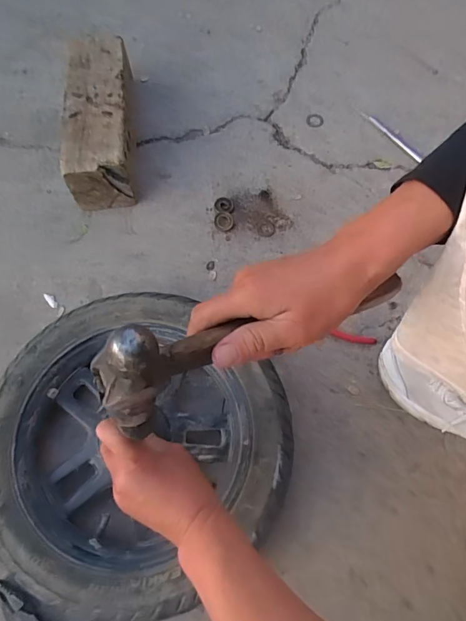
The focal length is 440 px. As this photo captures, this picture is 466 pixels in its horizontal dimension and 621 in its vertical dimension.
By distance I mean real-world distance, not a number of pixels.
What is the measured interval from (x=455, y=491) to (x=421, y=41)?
2.519ft

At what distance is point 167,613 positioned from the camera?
0.438 m

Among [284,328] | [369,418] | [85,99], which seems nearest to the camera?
[284,328]

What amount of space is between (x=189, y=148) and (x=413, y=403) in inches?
19.63

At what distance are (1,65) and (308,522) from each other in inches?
33.58

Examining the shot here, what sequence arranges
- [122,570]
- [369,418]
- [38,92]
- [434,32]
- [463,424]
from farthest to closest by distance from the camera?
1. [434,32]
2. [38,92]
3. [369,418]
4. [463,424]
5. [122,570]

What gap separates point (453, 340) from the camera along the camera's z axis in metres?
0.408

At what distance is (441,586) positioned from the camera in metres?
0.492

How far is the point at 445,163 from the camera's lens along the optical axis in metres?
0.326

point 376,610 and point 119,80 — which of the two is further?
point 119,80

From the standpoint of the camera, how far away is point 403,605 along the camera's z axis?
0.485m

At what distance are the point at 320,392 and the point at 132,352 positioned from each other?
0.388 meters

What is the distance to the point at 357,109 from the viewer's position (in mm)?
742

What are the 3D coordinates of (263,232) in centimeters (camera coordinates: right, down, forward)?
(4.6, -11.7, 65.6)

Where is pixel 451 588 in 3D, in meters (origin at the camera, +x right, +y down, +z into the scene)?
(0.245, 0.311, 0.490)

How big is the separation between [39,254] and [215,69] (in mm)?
435

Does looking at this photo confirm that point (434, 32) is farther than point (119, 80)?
Yes

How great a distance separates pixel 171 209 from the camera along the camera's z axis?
0.665 m

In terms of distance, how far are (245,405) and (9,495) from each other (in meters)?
0.274

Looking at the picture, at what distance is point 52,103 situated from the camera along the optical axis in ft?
2.359

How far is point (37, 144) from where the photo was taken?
0.695 m

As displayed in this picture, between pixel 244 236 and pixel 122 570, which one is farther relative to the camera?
pixel 244 236

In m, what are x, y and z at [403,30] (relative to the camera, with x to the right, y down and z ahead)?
(0.318, -0.522, 0.819)
